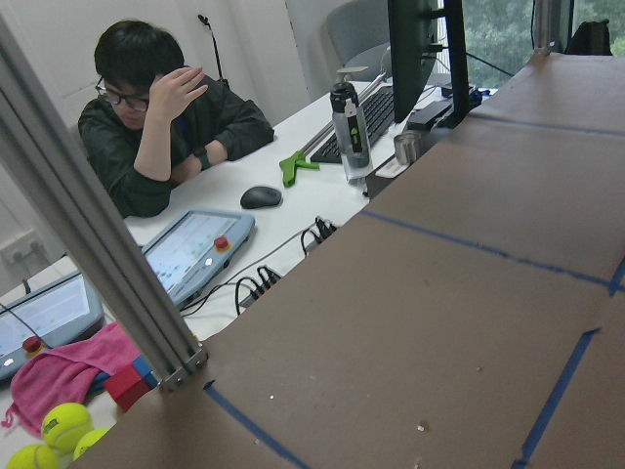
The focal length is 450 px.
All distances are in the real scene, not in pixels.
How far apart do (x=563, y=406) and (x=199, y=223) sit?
82.3 cm

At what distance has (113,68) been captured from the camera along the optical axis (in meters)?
1.097

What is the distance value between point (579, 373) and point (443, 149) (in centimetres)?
53.8

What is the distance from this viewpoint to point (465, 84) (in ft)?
3.671

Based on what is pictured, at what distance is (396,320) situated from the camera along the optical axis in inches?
23.18

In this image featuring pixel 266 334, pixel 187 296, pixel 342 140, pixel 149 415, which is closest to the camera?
pixel 149 415

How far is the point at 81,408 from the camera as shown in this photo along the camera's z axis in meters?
0.673

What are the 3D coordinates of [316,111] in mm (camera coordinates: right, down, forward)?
(13, -415, 1507)

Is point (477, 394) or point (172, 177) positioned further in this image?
point (172, 177)

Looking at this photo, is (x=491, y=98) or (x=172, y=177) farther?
(x=172, y=177)

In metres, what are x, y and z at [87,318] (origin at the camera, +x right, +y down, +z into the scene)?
(-0.430, 0.154, 0.865)

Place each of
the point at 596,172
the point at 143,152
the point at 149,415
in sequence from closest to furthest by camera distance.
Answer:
the point at 149,415, the point at 596,172, the point at 143,152

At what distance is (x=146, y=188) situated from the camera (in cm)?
114.9

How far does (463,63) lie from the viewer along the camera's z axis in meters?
1.093

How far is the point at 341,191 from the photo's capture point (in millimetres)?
1064

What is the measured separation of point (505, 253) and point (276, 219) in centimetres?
53.3

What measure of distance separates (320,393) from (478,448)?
0.581 ft

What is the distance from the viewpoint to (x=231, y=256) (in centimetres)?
95.6

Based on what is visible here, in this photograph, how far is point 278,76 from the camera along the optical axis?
7.821 feet

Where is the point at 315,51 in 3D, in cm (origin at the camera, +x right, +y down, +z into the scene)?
(1.5, -92.6, 226.4)

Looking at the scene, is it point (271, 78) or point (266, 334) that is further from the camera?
point (271, 78)

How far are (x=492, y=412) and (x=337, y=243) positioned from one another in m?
0.359

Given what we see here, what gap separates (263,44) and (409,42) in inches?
60.56
